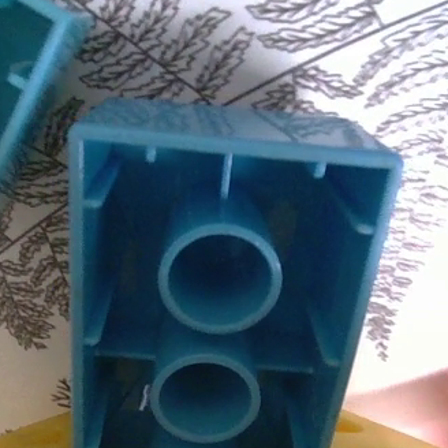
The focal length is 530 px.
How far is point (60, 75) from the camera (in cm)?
7.2
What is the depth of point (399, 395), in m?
0.094
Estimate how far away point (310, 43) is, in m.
0.071
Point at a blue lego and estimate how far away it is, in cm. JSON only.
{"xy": [231, 226], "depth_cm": 5.5}
